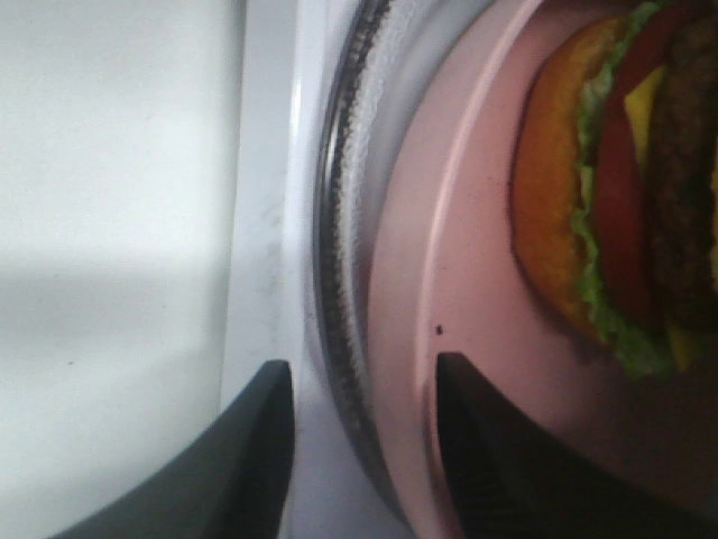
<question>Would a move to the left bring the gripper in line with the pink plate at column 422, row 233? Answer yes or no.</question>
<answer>No</answer>
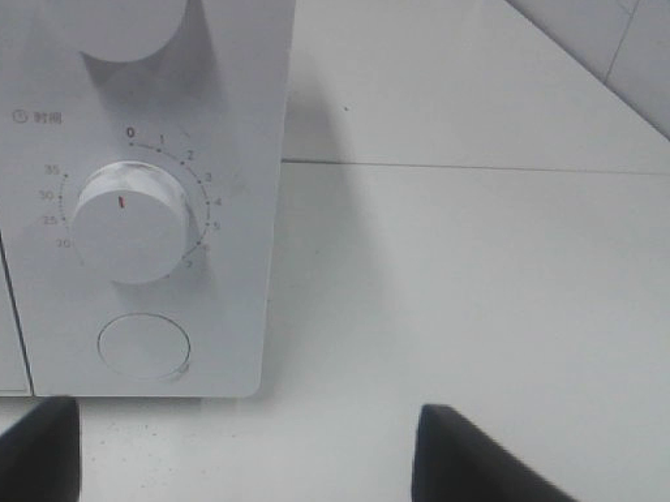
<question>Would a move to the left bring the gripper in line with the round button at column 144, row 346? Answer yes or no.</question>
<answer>Yes</answer>
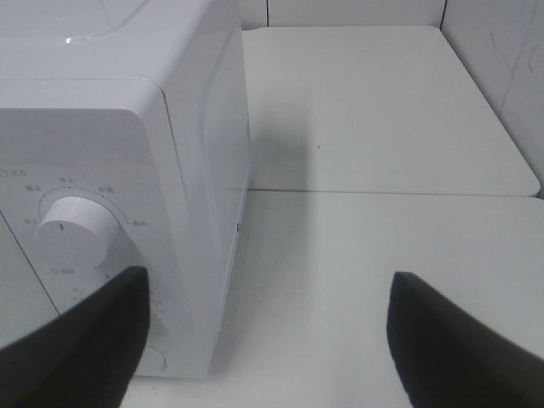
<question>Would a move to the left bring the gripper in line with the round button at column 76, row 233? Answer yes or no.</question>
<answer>Yes</answer>
